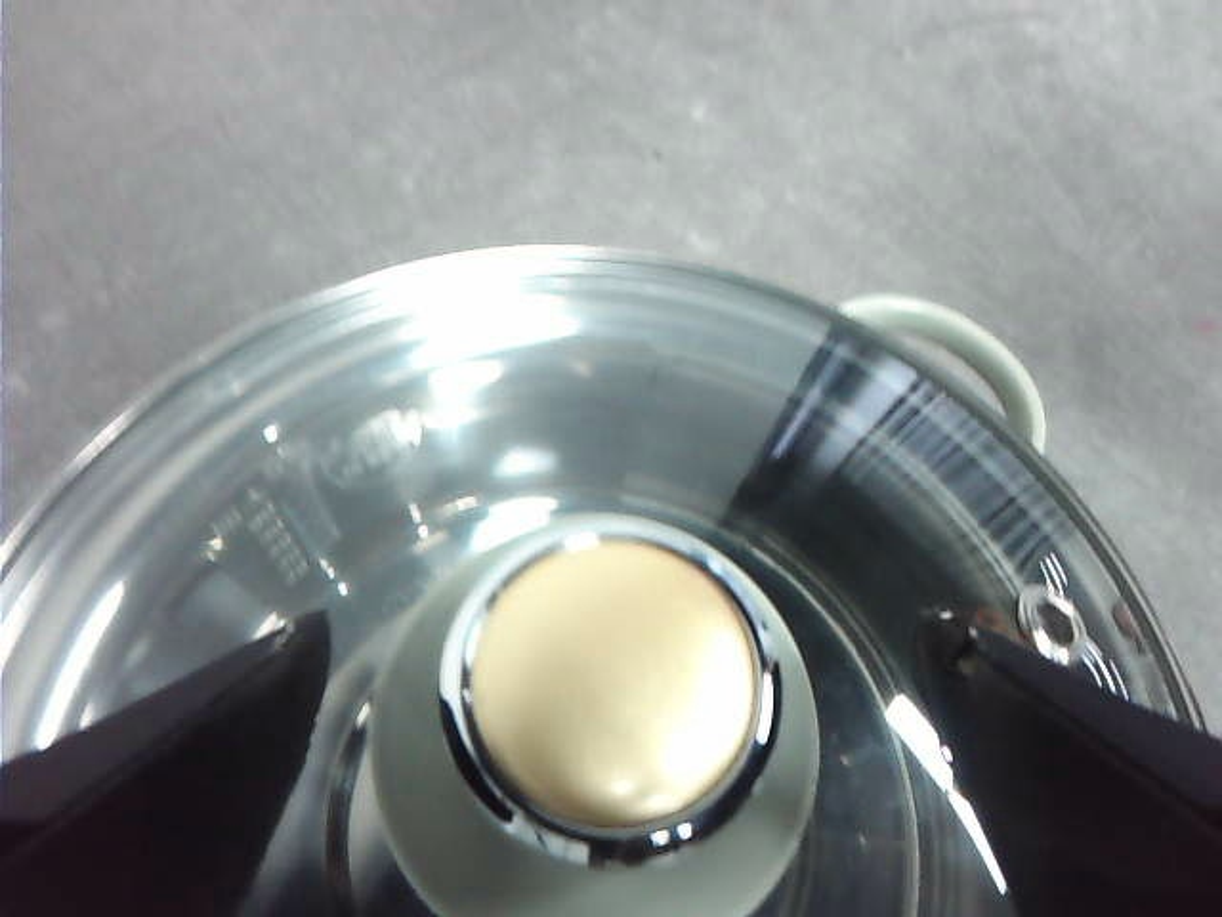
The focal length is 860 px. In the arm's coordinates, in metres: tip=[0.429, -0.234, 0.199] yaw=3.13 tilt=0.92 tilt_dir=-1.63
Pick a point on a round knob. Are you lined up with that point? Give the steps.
Round knob: pixel (615, 688)
Spot straight below the gripper: (624, 634)
Offset right in the picture ~ -0.002 m
Offset up in the picture ~ -0.011 m
Picture right, in the arm's axes = (cos(yaw), sin(yaw)) = (cos(3.13), sin(3.13)) = (-1.000, 0.012)
Picture up, in the arm's axes = (-sin(yaw), cos(yaw)) = (-0.012, -1.000)
Move = offset right * picture right + offset up * picture up = -0.002 * (-1.000, 0.012) + (-0.011) * (-0.012, -1.000) = (0.002, 0.011) m
New position = tip + move = (0.429, -0.234) + (0.002, 0.011) = (0.431, -0.223) m
Length of the move = sqrt(0.002**2 + 0.011**2) = 0.011 m
Lined up (within 0.02 m)? 0.011 < 0.02, so yes
